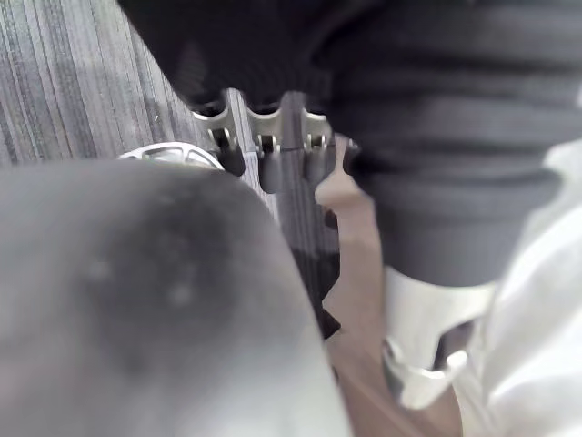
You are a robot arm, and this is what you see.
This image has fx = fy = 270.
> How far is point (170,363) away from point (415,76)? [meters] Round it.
0.09
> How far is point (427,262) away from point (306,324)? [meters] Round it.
0.05
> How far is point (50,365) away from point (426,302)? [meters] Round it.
0.09
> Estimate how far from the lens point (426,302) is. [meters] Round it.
0.07
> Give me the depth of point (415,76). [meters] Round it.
0.05
